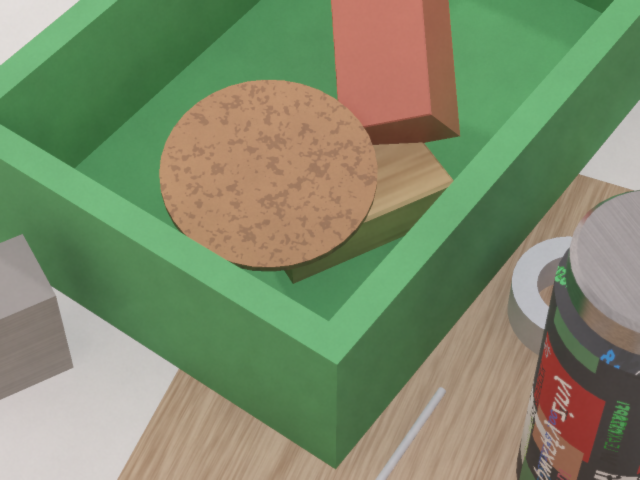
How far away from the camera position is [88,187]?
22.21 inches

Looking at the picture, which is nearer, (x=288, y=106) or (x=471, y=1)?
(x=288, y=106)

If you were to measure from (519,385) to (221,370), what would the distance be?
4.83 inches

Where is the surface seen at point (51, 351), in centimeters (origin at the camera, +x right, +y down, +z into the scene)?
(-10.8, 4.5, 58.7)

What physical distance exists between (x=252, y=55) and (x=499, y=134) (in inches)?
6.82

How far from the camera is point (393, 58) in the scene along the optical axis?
615 millimetres

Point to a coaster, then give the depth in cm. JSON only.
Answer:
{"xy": [269, 174], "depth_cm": 59.9}

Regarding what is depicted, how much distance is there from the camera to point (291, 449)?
57.8 cm

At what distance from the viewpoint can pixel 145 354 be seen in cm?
60.6

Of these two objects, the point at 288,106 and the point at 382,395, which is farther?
the point at 288,106

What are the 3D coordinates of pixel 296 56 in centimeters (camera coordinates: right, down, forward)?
(-1.1, -8.9, 71.0)

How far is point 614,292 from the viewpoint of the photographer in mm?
446

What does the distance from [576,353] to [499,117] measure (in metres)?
0.240

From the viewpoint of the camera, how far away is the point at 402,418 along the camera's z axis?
1.925 ft

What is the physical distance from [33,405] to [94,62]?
15.3cm

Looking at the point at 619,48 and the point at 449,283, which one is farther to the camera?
the point at 619,48

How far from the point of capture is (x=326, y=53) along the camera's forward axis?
0.711m

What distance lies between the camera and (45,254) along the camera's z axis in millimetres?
609
